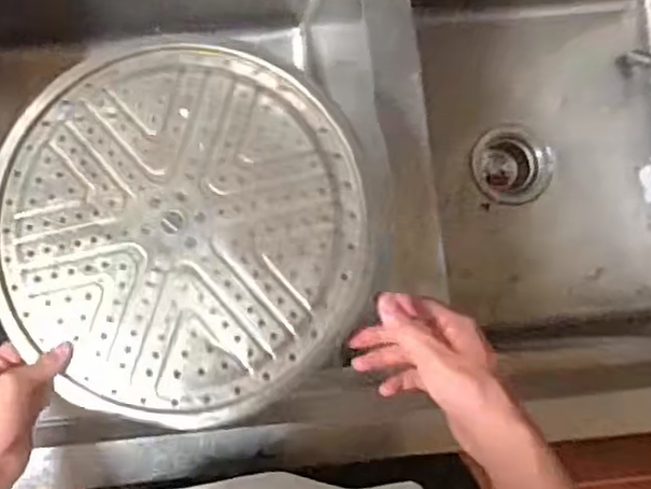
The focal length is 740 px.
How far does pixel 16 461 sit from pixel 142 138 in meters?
0.283

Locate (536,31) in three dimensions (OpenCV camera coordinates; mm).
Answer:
(304, -320, 1198)

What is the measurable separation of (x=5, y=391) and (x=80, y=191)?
0.589 ft

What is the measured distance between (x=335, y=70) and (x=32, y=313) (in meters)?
0.512

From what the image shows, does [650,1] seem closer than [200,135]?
No

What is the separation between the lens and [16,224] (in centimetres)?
59.7

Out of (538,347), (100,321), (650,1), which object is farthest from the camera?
(650,1)

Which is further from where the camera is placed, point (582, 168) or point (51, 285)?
point (582, 168)

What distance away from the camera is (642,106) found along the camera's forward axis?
1.084m

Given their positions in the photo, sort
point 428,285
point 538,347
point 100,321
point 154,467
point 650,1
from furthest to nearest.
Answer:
point 650,1 → point 538,347 → point 428,285 → point 154,467 → point 100,321

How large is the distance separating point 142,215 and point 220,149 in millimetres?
87

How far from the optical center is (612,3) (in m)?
1.133

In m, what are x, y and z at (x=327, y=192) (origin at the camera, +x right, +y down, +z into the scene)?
(-0.002, -0.043, 0.617)

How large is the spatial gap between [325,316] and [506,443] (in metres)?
0.160

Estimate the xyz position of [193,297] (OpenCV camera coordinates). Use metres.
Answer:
(-0.110, 0.044, 0.600)

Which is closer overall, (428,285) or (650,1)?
(428,285)

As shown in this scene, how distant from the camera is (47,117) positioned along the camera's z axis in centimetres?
61.5

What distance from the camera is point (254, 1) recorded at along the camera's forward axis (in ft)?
3.255

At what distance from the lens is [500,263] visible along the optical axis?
1.041 meters

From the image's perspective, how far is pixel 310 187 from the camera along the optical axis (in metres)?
0.619

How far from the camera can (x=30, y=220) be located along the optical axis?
0.600 metres

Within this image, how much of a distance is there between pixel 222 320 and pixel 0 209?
0.215 metres

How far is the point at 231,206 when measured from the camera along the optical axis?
0.614 m
